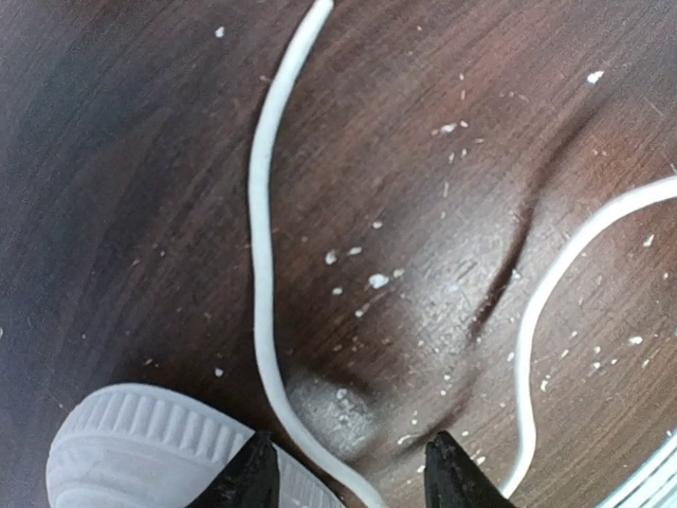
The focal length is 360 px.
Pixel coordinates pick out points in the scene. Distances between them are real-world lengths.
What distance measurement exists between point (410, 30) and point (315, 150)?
47 millimetres

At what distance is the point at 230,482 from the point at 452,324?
0.078 meters

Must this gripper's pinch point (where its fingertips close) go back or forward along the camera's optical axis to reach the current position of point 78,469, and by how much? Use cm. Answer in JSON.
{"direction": "back", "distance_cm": 2.4}

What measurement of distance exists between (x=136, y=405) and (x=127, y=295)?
38 millimetres

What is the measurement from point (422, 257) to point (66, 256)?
0.410ft

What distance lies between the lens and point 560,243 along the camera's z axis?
4.06 inches

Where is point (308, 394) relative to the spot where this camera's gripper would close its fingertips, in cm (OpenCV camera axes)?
(-1.4, -1.0, 2.0)

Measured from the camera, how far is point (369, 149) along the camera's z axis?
0.097 meters

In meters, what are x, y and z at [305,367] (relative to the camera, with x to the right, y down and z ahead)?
(-0.014, 0.033, 0.111)

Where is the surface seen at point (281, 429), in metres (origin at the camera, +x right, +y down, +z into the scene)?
(-0.023, 0.058, 0.116)

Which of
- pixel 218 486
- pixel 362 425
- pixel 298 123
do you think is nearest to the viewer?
pixel 218 486

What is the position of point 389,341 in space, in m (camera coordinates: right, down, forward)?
(0.013, 0.024, 0.109)

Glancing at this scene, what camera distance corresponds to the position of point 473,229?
102mm

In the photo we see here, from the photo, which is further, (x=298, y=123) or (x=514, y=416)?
(x=514, y=416)

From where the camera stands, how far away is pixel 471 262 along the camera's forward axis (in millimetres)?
104

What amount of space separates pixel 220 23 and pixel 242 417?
13.1cm

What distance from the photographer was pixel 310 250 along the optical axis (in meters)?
0.103

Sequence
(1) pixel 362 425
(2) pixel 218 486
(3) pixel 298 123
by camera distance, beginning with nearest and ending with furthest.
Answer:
1. (2) pixel 218 486
2. (3) pixel 298 123
3. (1) pixel 362 425

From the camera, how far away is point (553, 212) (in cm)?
10.1

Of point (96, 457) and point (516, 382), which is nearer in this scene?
point (96, 457)

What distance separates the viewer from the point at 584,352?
4.40 inches

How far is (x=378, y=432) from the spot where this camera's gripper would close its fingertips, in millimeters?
26

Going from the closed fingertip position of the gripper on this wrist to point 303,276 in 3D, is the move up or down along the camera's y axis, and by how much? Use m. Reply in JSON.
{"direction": "up", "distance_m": 0.049}

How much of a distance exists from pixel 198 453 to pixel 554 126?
0.485 feet

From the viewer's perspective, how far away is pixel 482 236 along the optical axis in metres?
0.103

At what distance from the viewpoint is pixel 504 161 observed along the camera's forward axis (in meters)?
0.098

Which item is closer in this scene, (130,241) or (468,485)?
(468,485)
